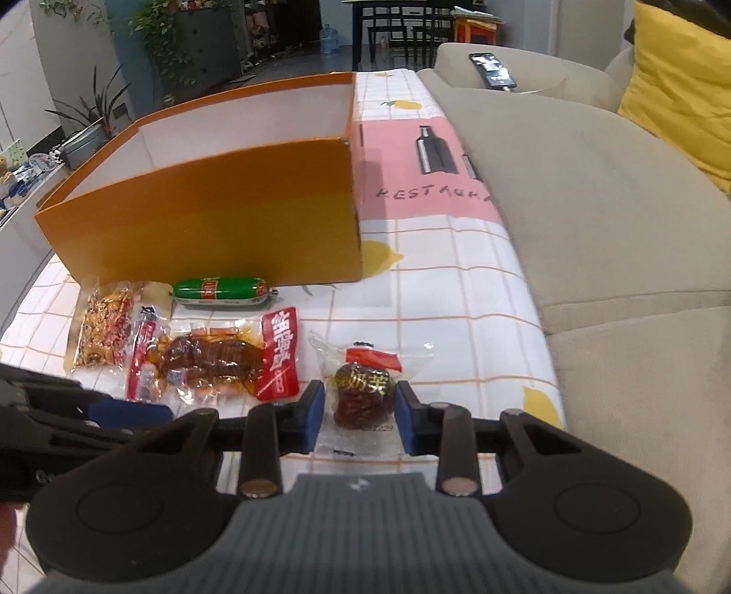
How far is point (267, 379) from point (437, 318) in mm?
118

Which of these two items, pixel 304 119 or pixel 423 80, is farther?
pixel 423 80

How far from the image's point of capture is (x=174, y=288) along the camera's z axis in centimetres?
24.5

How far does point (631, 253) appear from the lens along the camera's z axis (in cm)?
26.6

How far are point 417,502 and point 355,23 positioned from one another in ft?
10.944

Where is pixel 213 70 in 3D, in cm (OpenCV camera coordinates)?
(-140.8, -227.0, 245.9)

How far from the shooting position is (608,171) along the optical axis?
1.188ft

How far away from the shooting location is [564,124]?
48.0cm

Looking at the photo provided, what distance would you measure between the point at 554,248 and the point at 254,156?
0.266m

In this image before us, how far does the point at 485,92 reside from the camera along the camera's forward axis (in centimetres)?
62.0

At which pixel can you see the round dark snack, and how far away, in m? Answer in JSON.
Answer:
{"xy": [363, 395], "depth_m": 0.138}

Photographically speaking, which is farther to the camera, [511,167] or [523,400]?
[511,167]

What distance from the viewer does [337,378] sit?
0.469 ft

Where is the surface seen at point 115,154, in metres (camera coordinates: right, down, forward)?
(-0.289, -0.182, 0.297)

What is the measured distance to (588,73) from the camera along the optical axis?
0.672m

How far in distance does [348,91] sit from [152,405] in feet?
1.130

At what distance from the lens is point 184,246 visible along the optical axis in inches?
8.88

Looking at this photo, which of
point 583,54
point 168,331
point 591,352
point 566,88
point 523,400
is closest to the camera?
point 523,400
